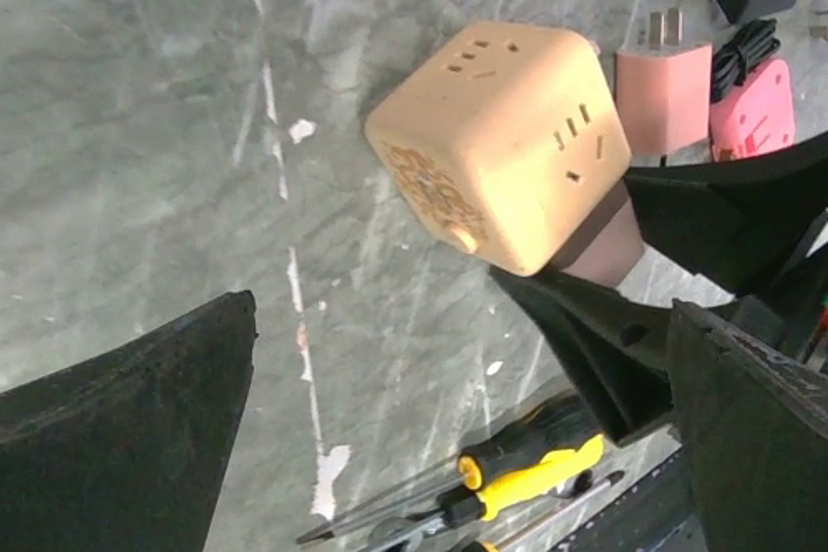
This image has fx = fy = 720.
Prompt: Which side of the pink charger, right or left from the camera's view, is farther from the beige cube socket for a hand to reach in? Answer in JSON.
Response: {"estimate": "right"}

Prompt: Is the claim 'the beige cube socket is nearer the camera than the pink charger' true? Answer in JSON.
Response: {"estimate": "yes"}

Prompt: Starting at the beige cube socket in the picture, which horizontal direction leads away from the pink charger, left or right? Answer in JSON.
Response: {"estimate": "left"}

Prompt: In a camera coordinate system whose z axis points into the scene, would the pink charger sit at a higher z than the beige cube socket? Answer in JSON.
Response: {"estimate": "yes"}

